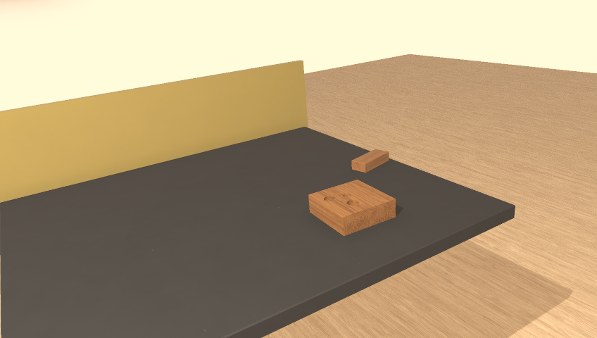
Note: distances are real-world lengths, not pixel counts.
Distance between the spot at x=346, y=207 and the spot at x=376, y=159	11.9 inches
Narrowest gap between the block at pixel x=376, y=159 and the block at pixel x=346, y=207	5.1 inches
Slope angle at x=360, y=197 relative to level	1°
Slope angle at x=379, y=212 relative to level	90°
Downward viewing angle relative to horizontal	21°
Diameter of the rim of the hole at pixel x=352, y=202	0.9 inches
